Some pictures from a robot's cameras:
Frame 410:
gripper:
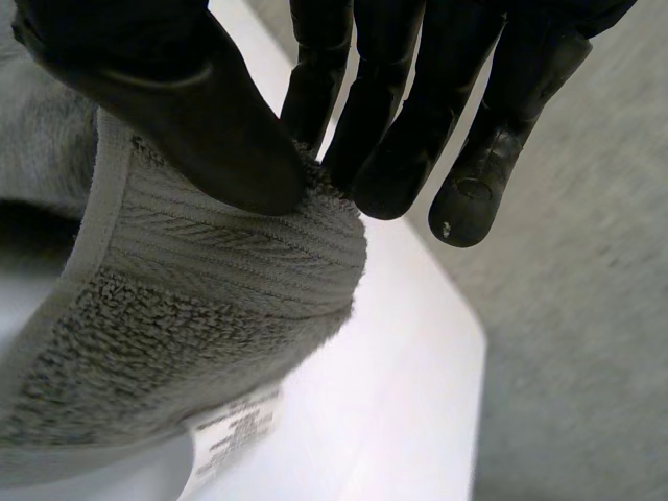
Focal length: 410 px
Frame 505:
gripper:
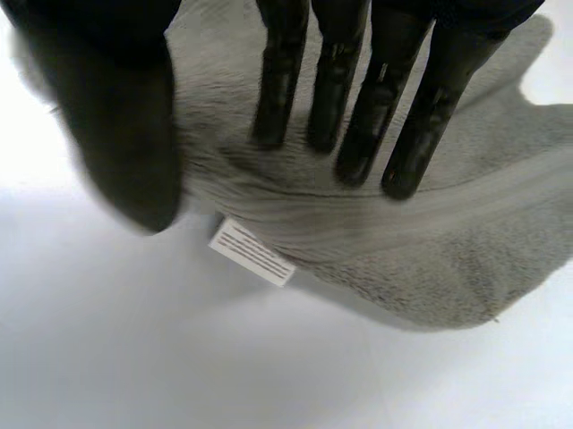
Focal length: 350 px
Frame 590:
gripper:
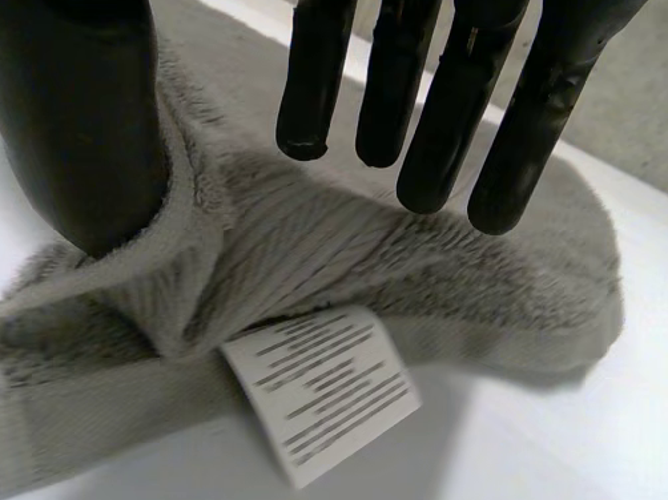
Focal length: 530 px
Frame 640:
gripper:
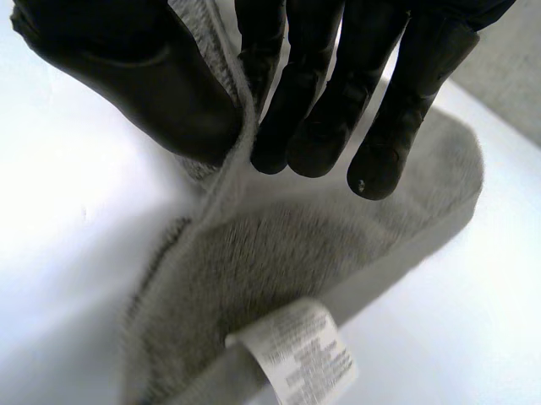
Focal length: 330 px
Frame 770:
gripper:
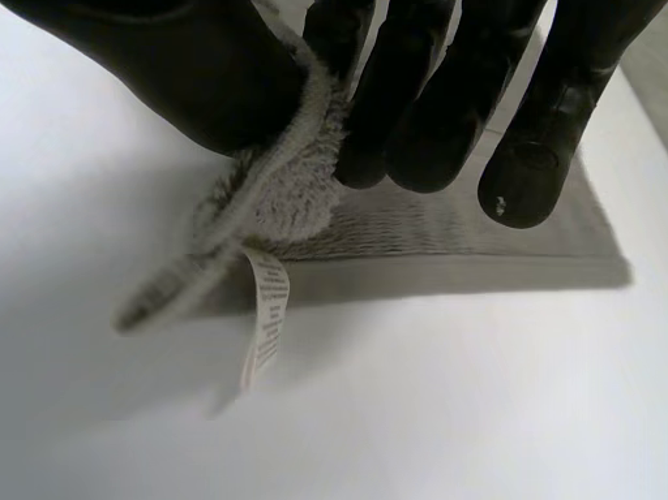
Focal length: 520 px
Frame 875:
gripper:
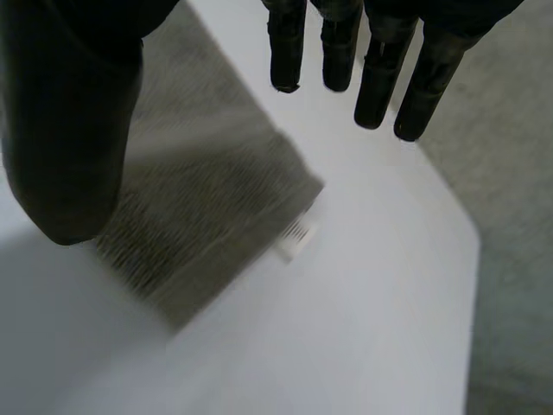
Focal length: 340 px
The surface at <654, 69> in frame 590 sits 56.9 cm from the camera.
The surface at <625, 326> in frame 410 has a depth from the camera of 59.3 cm.
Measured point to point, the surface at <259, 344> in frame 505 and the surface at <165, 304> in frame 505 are 5.0 cm apart.
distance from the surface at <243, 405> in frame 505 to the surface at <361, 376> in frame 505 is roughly 6.8 cm
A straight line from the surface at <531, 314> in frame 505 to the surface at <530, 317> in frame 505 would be 0.3 cm long.
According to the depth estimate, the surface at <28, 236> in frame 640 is 13.4 cm from the camera.
